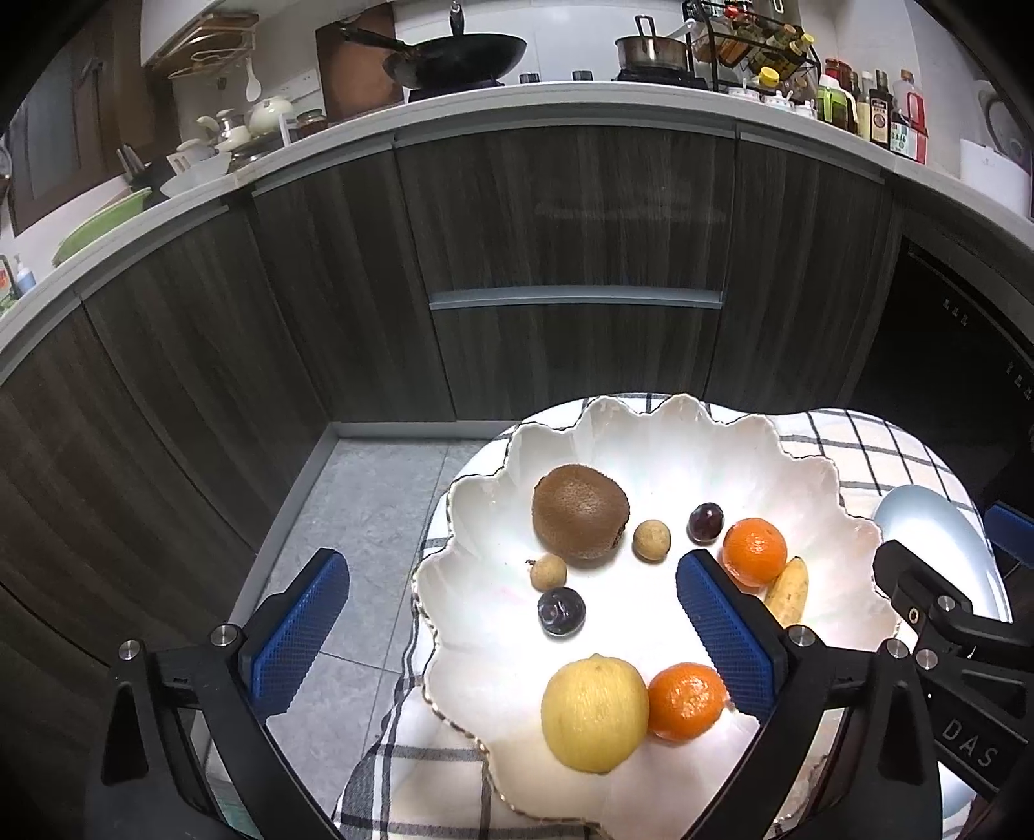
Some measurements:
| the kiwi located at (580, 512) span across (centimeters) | 6.2 |
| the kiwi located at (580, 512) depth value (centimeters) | 23.5 |
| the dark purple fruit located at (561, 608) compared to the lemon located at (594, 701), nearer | lemon |
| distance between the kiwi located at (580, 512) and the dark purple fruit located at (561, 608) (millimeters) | 59 |
